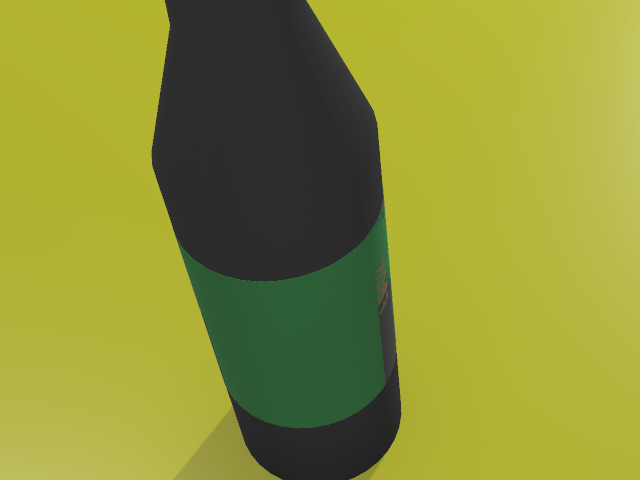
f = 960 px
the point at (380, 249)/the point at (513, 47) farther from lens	point at (513, 47)
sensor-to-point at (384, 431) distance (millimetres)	330
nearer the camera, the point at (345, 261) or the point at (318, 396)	point at (345, 261)
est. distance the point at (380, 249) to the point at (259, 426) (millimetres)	82
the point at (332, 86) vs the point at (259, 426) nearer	point at (332, 86)
